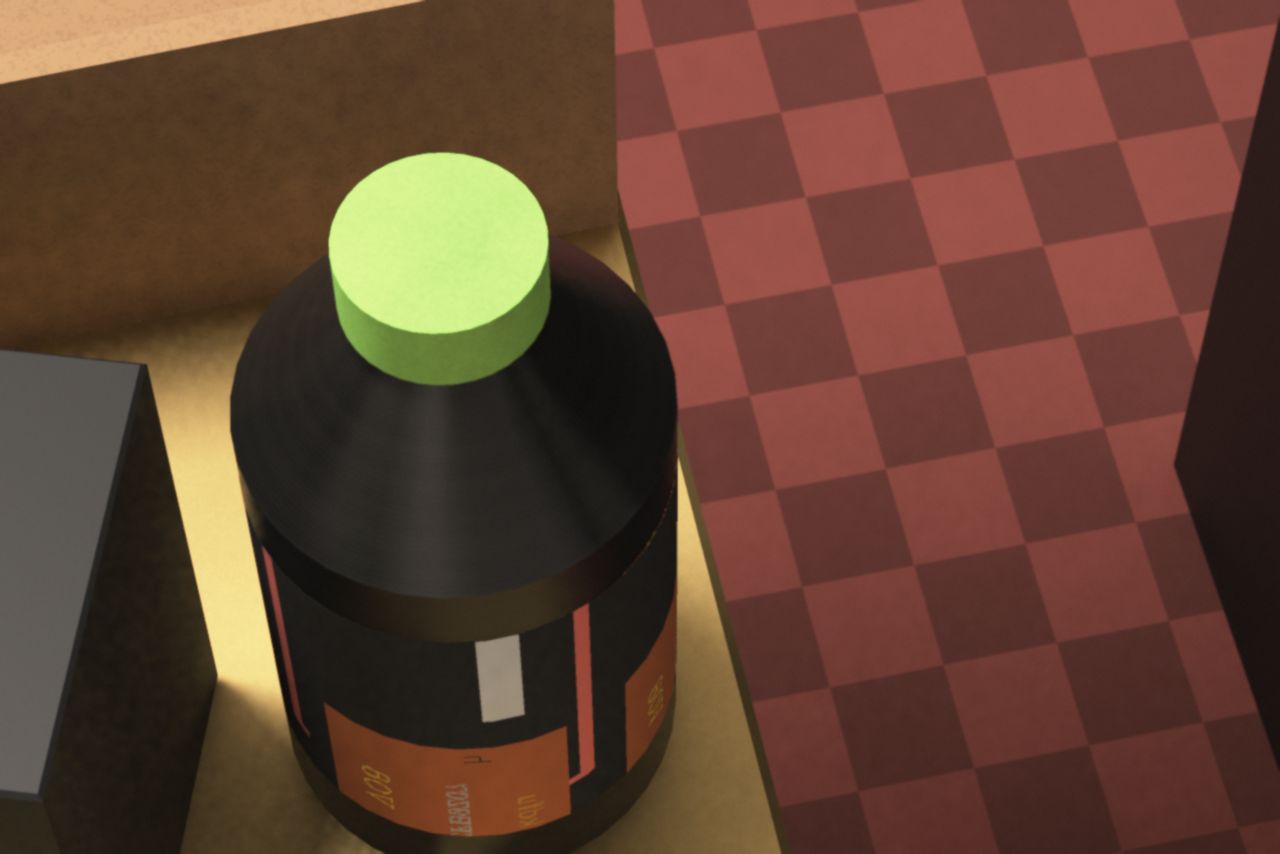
From the camera's point of view, is the spot at pixel x=263, y=649 or the bottle at x=464, y=519 farther away? -> spot at pixel x=263, y=649
Who's closer to the camera, the spot at pixel x=804, y=525 or the spot at pixel x=207, y=849? -> spot at pixel x=207, y=849
closest to cam between the spot at pixel x=375, y=162 and the spot at pixel x=516, y=374? -> spot at pixel x=516, y=374
Estimate how far from the lens the spot at pixel x=47, y=845 is. Use mm. Just the number. -> 497
The spot at pixel x=607, y=774: more than 1000 mm from the lens or not? -> no
How far is the spot at pixel x=607, y=774 located from the spot at pixel x=263, y=649 in mm? Just the number. -> 71
Not the pixel distance, the real one: how far is the spot at pixel x=516, y=374 from the bottle at x=464, y=519 in mm? Just the number. -> 22
